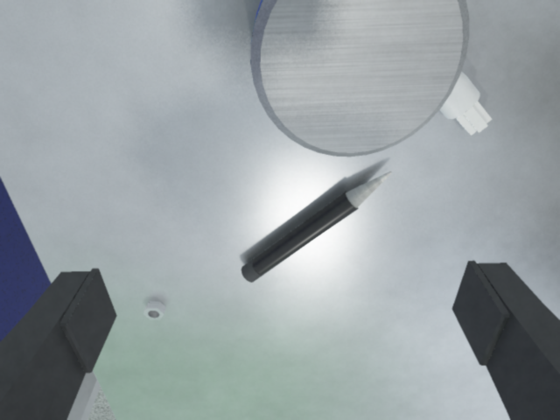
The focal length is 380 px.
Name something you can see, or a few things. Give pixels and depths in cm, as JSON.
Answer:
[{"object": "plug", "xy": [465, 106], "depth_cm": 17.9}, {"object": "can", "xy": [356, 68], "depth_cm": 14.7}, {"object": "marker", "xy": [310, 229], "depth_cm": 22.3}]

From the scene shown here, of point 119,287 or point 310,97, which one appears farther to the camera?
point 119,287

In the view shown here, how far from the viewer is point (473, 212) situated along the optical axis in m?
0.232

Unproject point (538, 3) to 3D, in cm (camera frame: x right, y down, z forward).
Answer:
(11.3, -9.1, 16.6)

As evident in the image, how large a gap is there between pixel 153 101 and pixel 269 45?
0.076m

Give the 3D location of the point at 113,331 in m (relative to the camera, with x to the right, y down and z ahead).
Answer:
(-0.130, 0.094, 0.295)

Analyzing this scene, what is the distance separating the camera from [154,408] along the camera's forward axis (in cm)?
36.4

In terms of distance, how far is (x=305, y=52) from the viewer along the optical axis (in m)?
0.143

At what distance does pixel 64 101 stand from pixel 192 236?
102mm

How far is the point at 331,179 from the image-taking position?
0.217 meters

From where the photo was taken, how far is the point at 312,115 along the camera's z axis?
15.8 centimetres

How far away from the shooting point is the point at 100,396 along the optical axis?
1.870 meters

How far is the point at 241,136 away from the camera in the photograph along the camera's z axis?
0.659 ft

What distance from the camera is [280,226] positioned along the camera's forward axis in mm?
236

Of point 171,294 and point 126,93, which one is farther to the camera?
point 171,294

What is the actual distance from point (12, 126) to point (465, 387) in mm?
403

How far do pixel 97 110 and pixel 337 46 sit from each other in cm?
12.5

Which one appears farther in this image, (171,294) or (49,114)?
(171,294)
